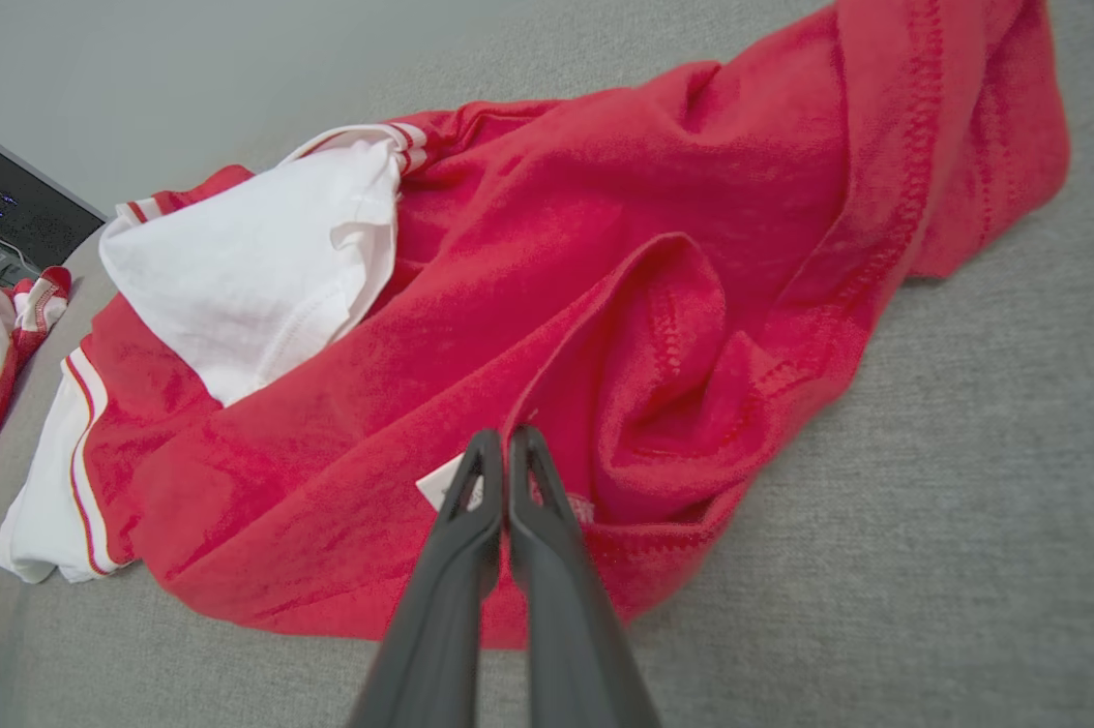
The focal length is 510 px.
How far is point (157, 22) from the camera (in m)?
0.616
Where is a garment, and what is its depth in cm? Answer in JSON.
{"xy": [667, 233], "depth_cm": 11.5}
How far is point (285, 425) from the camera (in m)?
0.168
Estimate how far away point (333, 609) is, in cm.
15.0
